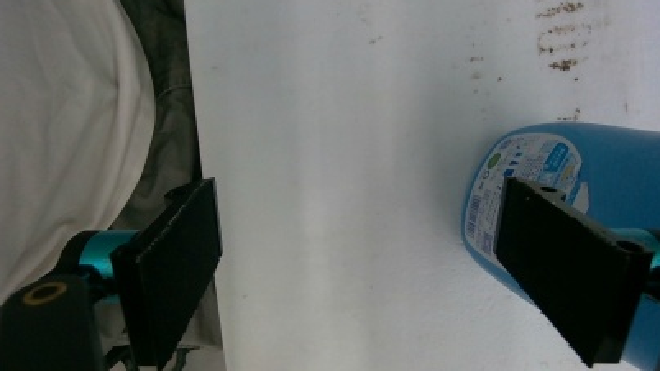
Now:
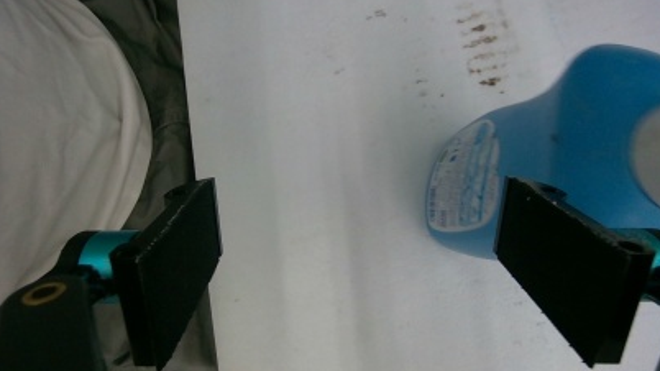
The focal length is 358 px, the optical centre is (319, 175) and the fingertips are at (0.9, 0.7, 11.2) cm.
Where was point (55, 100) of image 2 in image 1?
[31, 71]
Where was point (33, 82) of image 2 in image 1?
[3, 49]
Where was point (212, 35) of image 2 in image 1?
out of view
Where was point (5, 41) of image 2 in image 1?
out of view
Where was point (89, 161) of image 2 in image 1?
[81, 139]
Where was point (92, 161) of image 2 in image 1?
[86, 138]
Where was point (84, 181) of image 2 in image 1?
[77, 161]
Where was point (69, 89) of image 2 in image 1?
[52, 53]
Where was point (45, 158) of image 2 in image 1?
[23, 144]
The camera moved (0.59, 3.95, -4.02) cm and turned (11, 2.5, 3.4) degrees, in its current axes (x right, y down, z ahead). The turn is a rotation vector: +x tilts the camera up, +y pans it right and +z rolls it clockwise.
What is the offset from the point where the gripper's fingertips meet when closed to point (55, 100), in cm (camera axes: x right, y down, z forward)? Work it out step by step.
In image 1: (31, 71)
Lens distortion: small
Corrected for the turn = (31, 71) rotated by (-11, -2.5, -3.4) degrees = (11, 158)
Disparity in y = 158 - 100 = 58 px
Pixels from centre = 158 - 175 = -17 px
Depth = (focal length * move down - pixels from centre * move ahead) / disparity = (358 * 3.95 - (-17) * (-4.02)) / 58 = (1414.1 - 68.34) / 58 = 1345.76 / 58 = 23.2 cm
Right of the camera ~ -17.4 cm
Down from the camera ~ -4.8 cm
Offset = (right, down, depth) - fingertips = (-17.4, -4.8, 23.2) - (0.9, 0.7, 11.2) = (-18.3, -5.5, 12.0) cm
If I closed now, would that point be between the fingertips? no
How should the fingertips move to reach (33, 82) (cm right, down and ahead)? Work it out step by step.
In image 1: (3, 49)
Lens distortion: small
Corrected for the turn = (3, 49) rotated by (-11, -2.5, -3.4) degrees = (-16, 138)
Disparity in y = 138 - 82 = 56 px
Pixels from centre = 138 - 175 = -37 px
Depth = (focal length * move down - pixels from centre * move ahead) / disparity = (358 * 3.95 - (-37) * (-4.02)) / 56 = (1414.1 - 148.74) / 56 = 1265.36 / 56 = 22.6 cm
Right of the camera ~ -18.3 cm
Down from the camera ~ -5.9 cm
Offset = (right, down, depth) - fingertips = (-18.3, -5.9, 22.6) - (0.9, 0.7, 11.2) = (-19.2, -6.6, 11.4) cm
If I closed now, would that point be between the fingertips? no
